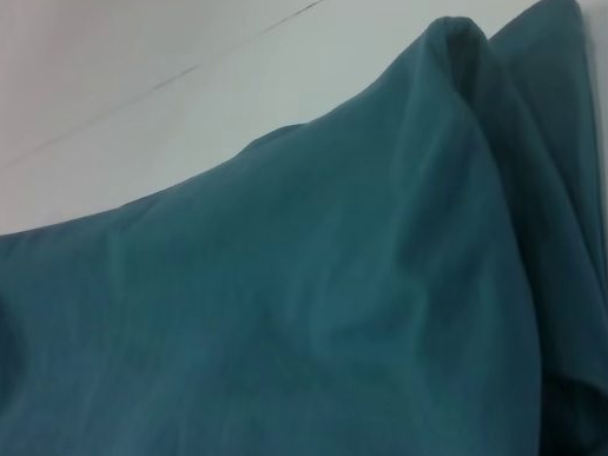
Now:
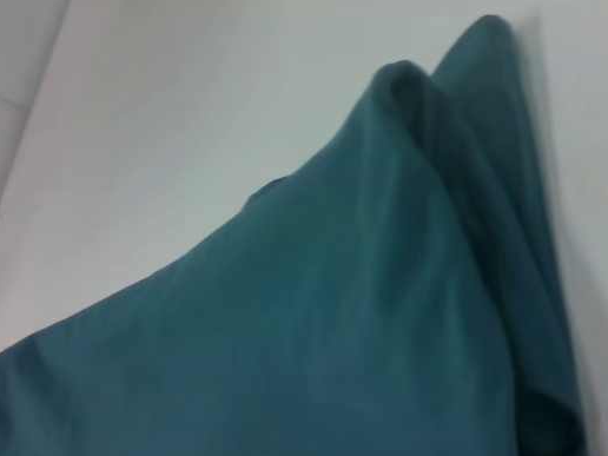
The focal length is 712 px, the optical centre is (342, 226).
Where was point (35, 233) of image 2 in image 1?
out of view
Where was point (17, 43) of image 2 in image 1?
out of view
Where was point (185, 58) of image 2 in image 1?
[111, 138]
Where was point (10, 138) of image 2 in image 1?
out of view
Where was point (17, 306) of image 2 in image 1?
out of view
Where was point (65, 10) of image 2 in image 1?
out of view
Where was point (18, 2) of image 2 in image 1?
out of view
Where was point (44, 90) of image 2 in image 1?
out of view
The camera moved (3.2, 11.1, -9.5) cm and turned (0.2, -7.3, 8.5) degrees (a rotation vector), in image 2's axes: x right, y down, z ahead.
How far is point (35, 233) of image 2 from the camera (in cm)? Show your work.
In image 1: out of view, so can't triangulate
Depth ≈ 81.9 cm
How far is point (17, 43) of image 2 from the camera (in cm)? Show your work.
In image 1: out of view, so can't triangulate
Depth ≈ 115.1 cm
